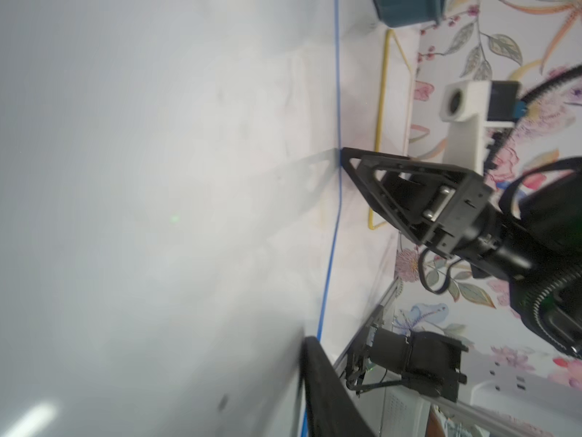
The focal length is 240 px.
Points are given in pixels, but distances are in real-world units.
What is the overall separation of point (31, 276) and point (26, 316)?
1.3 centimetres

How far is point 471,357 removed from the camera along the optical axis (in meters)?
0.414

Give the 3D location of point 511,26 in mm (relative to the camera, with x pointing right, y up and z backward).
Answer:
(503, 413, -595)

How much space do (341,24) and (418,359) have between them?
0.461m

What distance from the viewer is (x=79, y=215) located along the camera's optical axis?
0.272ft

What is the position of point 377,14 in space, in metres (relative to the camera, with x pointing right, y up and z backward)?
(0.117, 0.261, -0.337)

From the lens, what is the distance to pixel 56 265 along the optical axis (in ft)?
0.261

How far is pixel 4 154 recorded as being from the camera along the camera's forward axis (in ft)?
0.216

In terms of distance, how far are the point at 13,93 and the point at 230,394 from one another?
0.638 feet

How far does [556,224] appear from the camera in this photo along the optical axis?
213 mm

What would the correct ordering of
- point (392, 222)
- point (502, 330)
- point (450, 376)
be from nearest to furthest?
point (392, 222) → point (450, 376) → point (502, 330)

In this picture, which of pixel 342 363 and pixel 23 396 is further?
pixel 342 363

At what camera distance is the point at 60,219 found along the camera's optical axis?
0.079 metres

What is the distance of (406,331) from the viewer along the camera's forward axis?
78.4 cm

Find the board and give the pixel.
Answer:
(112, 188)

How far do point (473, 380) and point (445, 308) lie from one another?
37.0 centimetres

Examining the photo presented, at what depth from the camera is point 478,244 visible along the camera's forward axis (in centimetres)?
23.9

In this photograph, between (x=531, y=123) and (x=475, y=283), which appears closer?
(x=531, y=123)
